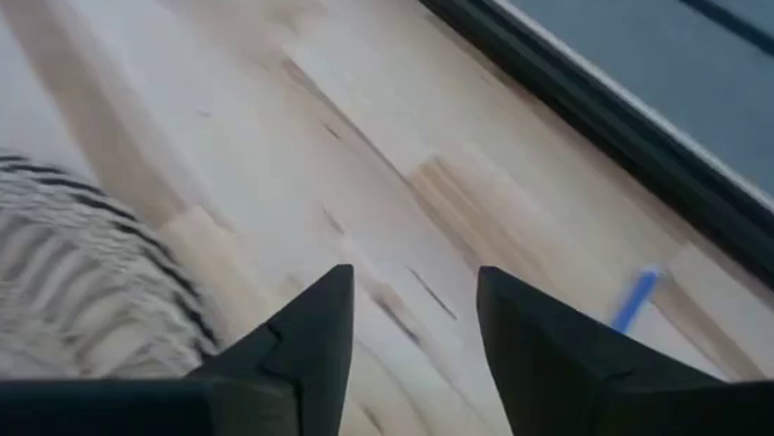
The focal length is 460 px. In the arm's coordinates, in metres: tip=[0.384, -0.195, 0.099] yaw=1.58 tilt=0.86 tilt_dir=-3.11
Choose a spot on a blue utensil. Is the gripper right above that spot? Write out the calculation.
Blue utensil: at (634, 298)
Spot straight below the gripper: (404, 362)
Gap right in the picture ≈ 0.104 m
Gap up in the picture ≈ 0.027 m
Picture right, in the arm's axes = (cos(yaw), sin(yaw)) = (cos(1.58), sin(1.58)) = (-0.009, 1.000)
Picture up, in the arm's axes = (-sin(yaw), cos(yaw)) = (-1.000, -0.009)
Move = gap right × picture right + gap up × picture up = 0.104 × (-0.009, 1.000) + 0.027 × (-1.000, -0.009) = (-0.028, 0.104) m
Goal = tip + move = (0.384, -0.195) + (-0.028, 0.104) = (0.356, -0.091) m
Length of the move = √((-0.028)² + 0.104²) = 0.108 m
Lined up (within 0.02 m)? 0.108 ≥ 0.02, so no
